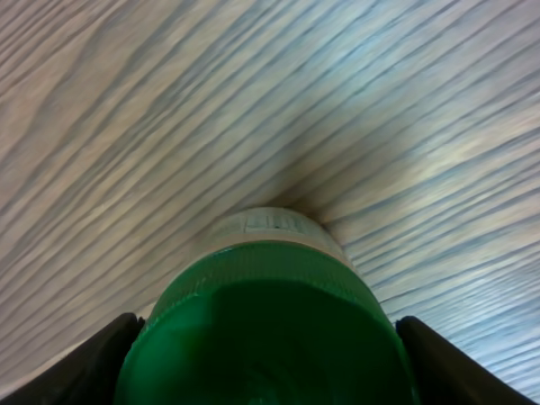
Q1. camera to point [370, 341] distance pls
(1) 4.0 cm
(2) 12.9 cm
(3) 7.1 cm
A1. (3) 7.1 cm

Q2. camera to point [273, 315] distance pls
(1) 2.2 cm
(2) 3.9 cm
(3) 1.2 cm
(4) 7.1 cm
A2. (4) 7.1 cm

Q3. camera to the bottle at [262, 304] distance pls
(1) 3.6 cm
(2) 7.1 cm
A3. (2) 7.1 cm

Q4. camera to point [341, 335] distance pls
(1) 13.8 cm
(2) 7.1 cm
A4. (2) 7.1 cm

